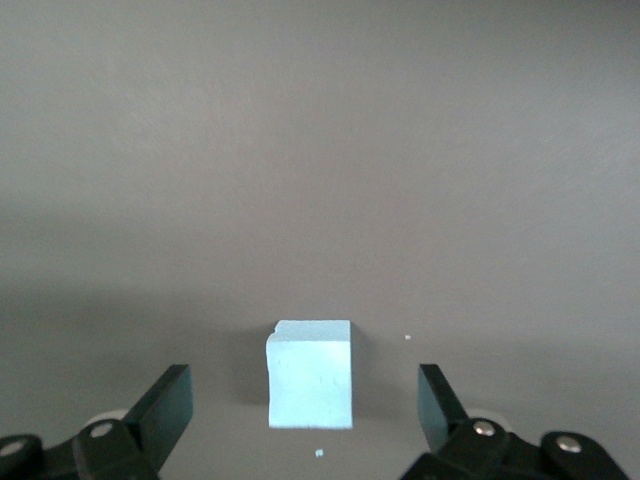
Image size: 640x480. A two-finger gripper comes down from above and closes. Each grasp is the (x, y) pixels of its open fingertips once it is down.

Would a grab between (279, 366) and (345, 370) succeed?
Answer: No

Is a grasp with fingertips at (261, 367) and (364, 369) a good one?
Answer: Yes

